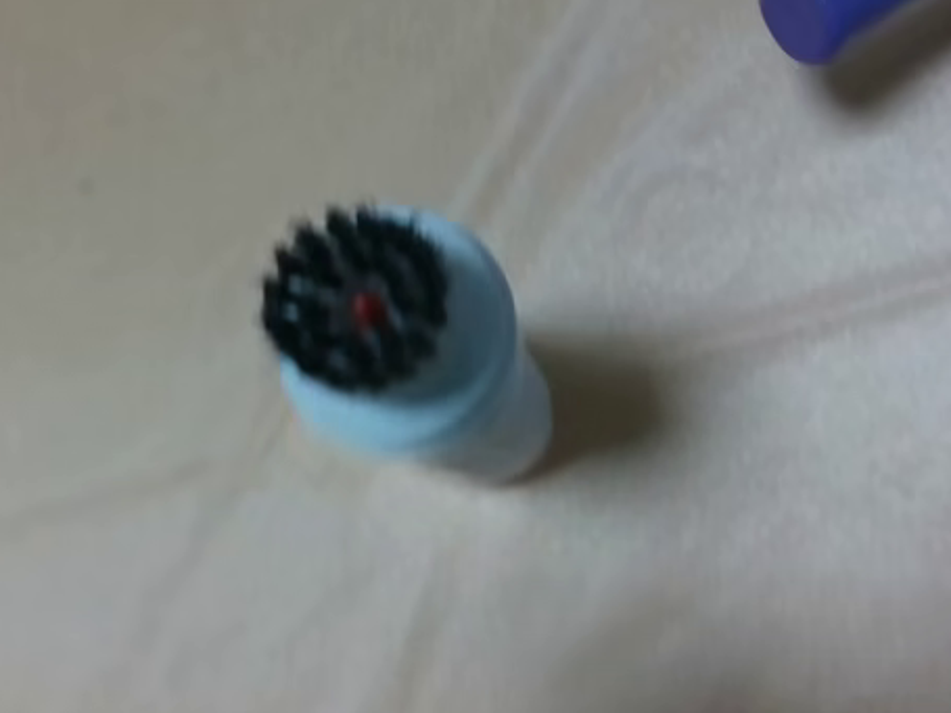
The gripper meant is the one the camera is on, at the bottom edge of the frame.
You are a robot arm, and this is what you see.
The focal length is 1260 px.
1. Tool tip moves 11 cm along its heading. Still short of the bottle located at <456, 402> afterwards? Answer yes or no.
No
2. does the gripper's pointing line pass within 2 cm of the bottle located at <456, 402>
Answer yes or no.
Yes
